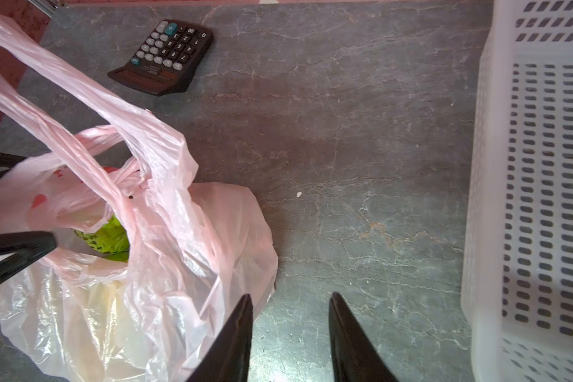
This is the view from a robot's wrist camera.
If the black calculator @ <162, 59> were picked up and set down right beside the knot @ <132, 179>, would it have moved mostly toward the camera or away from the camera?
toward the camera
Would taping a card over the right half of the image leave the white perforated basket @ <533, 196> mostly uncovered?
no
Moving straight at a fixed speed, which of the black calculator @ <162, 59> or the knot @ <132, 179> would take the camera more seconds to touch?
the black calculator
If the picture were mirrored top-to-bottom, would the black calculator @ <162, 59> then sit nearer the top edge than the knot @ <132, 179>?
no
